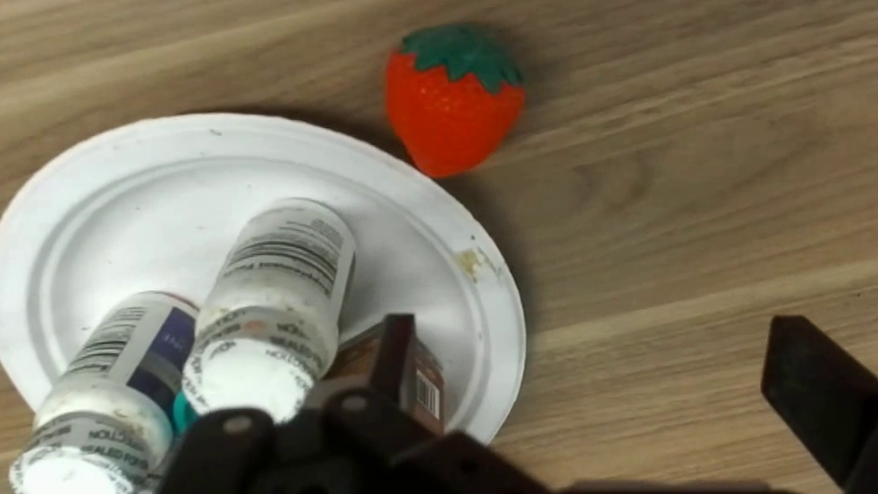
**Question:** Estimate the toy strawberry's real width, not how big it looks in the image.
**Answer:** 44 mm

